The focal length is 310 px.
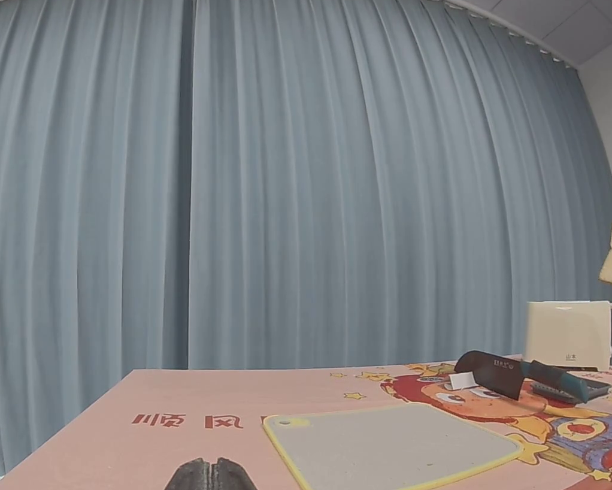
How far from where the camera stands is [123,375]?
0.95 m

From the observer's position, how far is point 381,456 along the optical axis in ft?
0.88

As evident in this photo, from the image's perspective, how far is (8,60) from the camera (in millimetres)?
1062

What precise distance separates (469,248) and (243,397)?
1.41 meters

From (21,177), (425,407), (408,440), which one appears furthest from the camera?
(21,177)

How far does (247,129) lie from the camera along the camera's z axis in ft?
4.19

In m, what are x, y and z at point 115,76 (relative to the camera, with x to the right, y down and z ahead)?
(-0.795, -0.824, 1.194)

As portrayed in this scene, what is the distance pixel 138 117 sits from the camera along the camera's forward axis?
1.17 metres

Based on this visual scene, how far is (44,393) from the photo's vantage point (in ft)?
2.78

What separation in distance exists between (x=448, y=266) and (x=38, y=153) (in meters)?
1.89

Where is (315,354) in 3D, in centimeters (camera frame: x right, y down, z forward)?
(5.0, 42.4, 119.4)

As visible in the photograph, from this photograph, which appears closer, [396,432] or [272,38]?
[396,432]

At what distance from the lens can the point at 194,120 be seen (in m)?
1.21

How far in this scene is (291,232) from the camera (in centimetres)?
124.2

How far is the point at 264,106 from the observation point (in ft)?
4.42

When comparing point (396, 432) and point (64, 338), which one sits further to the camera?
point (64, 338)

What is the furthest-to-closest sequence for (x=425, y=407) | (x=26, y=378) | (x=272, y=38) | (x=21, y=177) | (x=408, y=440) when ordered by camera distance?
(x=272, y=38)
(x=21, y=177)
(x=26, y=378)
(x=425, y=407)
(x=408, y=440)

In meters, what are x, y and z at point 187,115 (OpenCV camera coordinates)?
(-0.463, -0.563, 1.229)

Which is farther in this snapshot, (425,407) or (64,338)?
(64,338)

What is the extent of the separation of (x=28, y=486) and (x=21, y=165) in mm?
1449

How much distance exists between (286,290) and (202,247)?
1.186 ft

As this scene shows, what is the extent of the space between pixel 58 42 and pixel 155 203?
109.3 cm

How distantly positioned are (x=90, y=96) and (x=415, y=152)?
1472 millimetres
